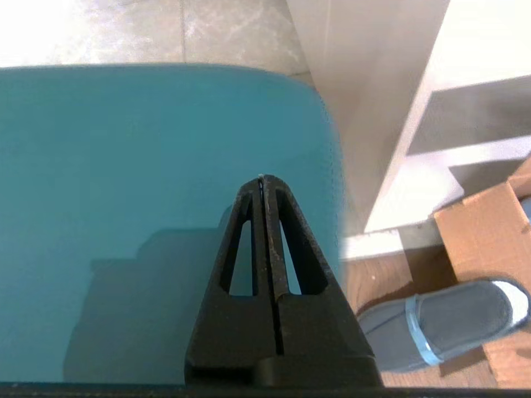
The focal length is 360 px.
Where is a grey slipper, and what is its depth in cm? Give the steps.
Location: (442, 326)
Edges: (439, 290), (456, 356)
Size in pixels = sqrt((456 - 439)^2 + (356 - 290)^2) = 68 px
Real size ≈ 9.9 cm
Depth = focal length * real size / size in pixels = 360 * 9.9 / 68 = 52.4 cm
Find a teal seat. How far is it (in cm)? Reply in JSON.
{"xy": [71, 194], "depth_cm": 19.1}
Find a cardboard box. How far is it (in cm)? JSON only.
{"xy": [486, 238], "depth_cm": 56.6}
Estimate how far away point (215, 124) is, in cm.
20.5
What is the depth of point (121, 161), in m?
0.198
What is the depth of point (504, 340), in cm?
50.6
